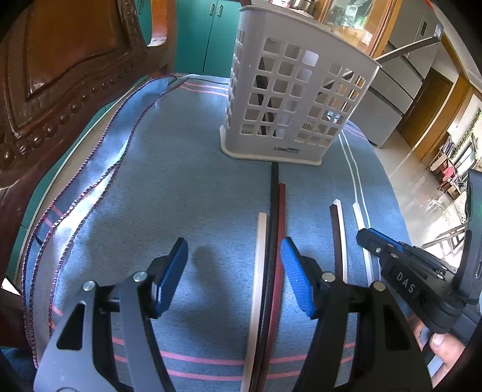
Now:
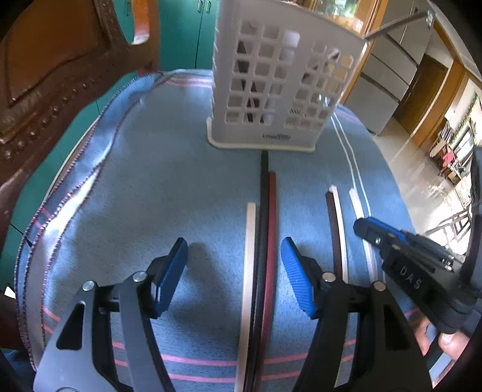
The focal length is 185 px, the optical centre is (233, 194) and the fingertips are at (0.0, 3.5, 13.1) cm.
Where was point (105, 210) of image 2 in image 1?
[120, 211]
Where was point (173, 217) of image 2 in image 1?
[188, 222]
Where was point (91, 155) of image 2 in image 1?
[104, 155]
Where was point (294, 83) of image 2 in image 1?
[309, 100]
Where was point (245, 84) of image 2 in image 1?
[263, 99]
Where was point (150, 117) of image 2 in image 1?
[165, 121]
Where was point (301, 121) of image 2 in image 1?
[311, 136]
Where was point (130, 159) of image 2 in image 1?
[146, 162]
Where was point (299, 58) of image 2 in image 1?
[316, 77]
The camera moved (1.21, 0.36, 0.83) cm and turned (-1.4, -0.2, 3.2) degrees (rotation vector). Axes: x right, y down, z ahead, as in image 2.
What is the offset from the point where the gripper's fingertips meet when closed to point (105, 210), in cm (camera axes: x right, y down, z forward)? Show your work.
Match in image 1: (120, 211)
Lens distortion: too large to triangulate
Depth by eye ≈ 12.2 cm
Right of the camera ≈ -10.2 cm
Down from the camera ≈ 1.2 cm
Offset = (right, down, depth) − fingertips = (-10.2, 1.2, 12.2) − (0.0, 3.5, 13.1) = (-10.2, -2.3, -0.9) cm
Between the fingers? no
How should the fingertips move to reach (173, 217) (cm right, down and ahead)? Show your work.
Match in image 1: (188, 222)
Lens distortion: too large to triangulate
Depth by eye ≈ 13.6 cm
Right of the camera ≈ -4.6 cm
Down from the camera ≈ 1.8 cm
Offset = (right, down, depth) − fingertips = (-4.6, 1.8, 13.6) − (0.0, 3.5, 13.1) = (-4.6, -1.7, 0.5) cm
Between the fingers? maybe
